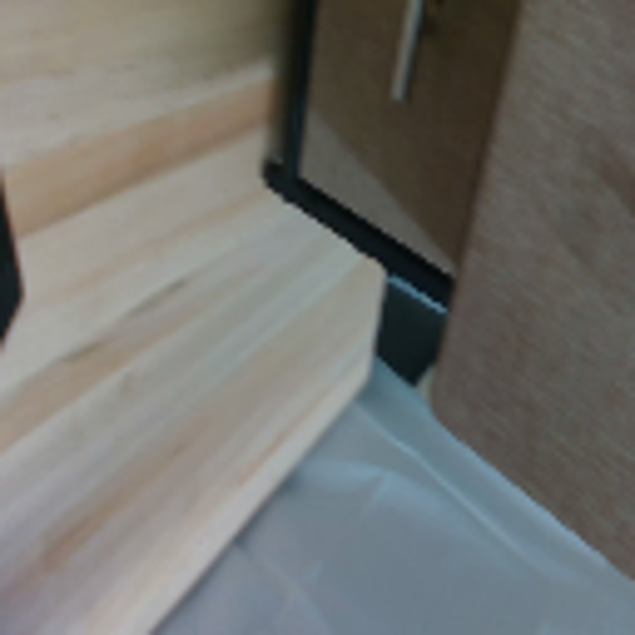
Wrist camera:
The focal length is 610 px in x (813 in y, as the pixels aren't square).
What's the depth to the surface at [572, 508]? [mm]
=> 314 millimeters
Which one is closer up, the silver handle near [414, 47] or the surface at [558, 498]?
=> the surface at [558, 498]
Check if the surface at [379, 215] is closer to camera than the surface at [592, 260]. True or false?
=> false
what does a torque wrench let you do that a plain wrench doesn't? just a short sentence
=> it lets you tighten a bolt to a specific torque.
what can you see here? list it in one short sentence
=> there are pale wooden boards, brown panels, a silver handle, some dark edging and a wrinkled pale grey-blue sheet.
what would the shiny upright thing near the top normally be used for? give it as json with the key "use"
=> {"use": "looks like a handle, for pulling something open or shut"}
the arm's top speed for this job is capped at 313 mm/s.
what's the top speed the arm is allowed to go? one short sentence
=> the arm's top speed is capped at 313 mm/s.
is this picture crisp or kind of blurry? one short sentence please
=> it's kind of blurry.
